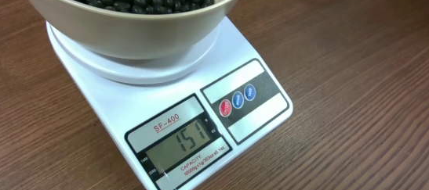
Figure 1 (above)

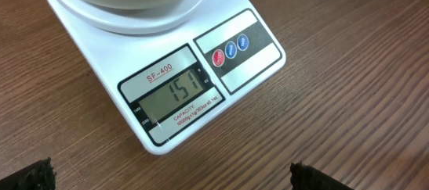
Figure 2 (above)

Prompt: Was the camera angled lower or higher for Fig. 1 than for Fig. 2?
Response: higher

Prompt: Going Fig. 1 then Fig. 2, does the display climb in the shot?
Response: yes

